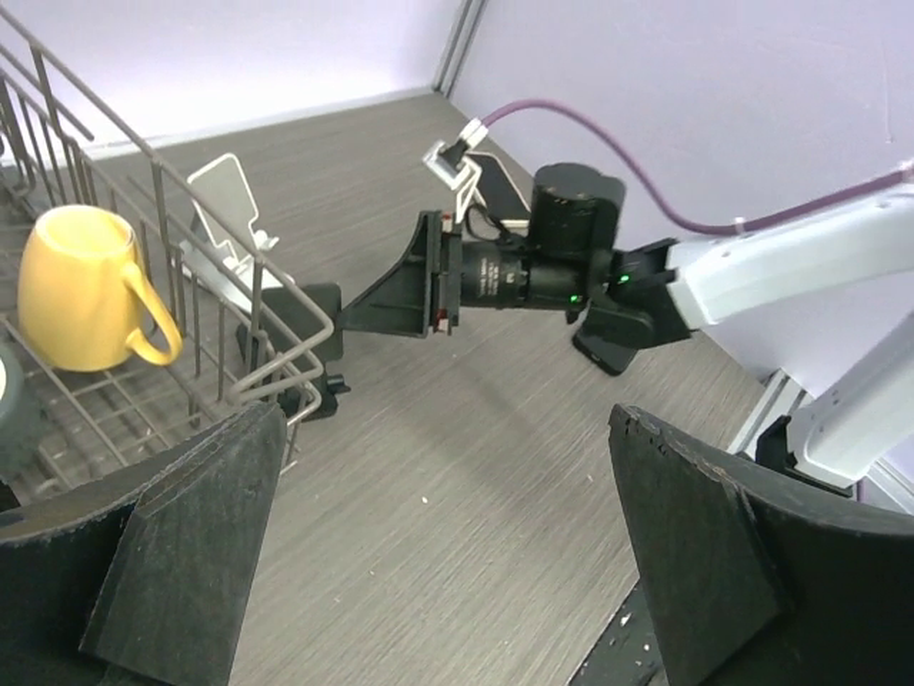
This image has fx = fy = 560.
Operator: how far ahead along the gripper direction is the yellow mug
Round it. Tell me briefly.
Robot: Roughly 19 cm.
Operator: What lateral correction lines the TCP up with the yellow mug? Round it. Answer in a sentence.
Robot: It's 24 cm left.
